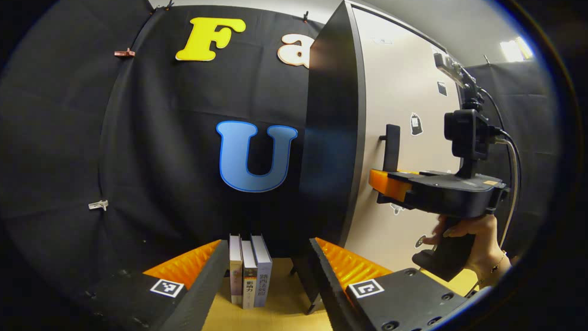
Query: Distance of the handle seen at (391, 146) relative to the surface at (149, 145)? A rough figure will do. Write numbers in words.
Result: Thirty inches.
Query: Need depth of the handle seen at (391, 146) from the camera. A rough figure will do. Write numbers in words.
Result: Eleven inches.
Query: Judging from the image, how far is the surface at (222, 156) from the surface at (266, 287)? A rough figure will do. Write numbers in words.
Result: Twenty-one inches.
